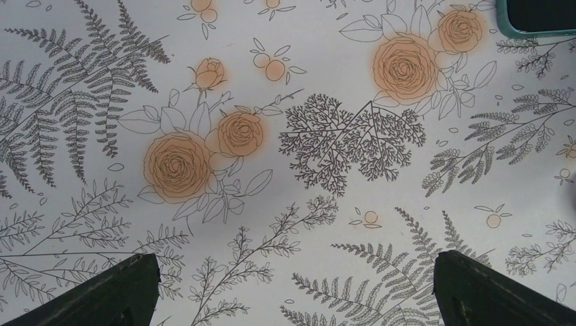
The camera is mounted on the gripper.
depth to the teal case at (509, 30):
7 inches
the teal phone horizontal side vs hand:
right
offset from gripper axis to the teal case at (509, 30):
5 inches right / 3 inches up
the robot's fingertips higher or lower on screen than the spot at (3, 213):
lower
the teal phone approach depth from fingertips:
5 inches
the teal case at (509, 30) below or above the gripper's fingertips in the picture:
above
